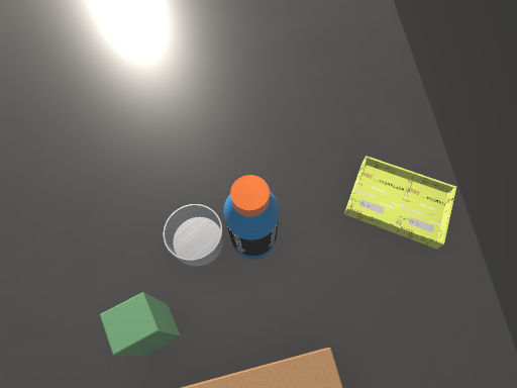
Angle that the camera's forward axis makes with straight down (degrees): 25
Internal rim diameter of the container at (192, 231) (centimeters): 5.5
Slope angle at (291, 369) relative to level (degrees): 0
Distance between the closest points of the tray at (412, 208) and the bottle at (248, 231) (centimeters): 7.7
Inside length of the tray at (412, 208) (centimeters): 9.5
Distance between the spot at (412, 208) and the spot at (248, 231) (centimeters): 19.8
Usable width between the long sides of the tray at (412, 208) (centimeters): 6.5
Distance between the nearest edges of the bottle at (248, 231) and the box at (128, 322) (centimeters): 8.5
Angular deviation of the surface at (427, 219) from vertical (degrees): 90
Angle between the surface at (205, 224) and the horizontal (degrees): 1
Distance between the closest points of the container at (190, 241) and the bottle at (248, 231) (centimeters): 0.6
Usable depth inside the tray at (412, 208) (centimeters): 1.4
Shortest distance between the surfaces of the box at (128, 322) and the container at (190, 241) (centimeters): 4.1
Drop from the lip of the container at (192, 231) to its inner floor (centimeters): 2.9
